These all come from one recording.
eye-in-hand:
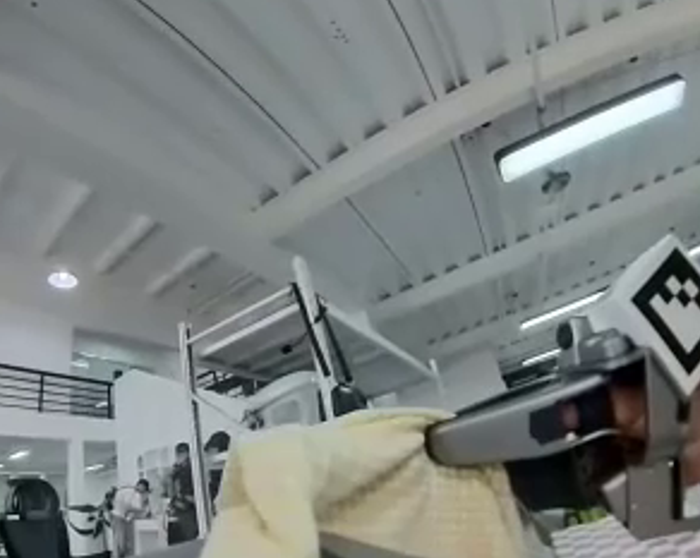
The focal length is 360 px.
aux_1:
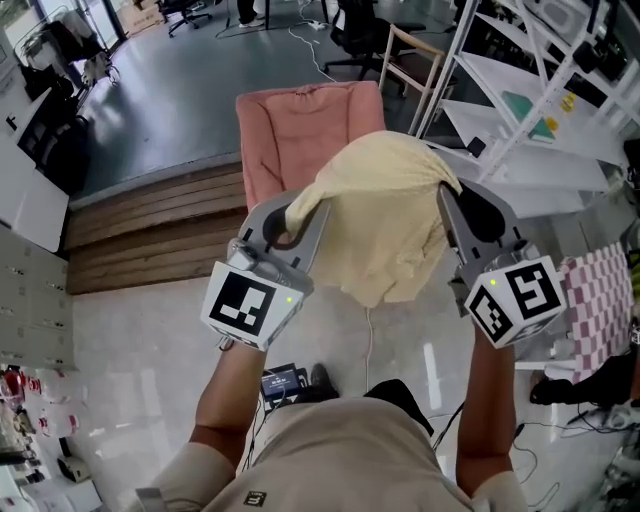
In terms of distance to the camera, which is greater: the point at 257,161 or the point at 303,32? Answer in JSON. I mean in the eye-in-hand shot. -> {"answer": "point at 257,161"}
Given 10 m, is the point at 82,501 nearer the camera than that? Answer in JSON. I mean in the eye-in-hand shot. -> {"answer": true}
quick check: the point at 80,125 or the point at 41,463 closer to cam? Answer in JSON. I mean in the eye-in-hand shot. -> {"answer": "point at 80,125"}
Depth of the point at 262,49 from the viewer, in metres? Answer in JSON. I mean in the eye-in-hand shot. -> {"answer_m": 1.41}
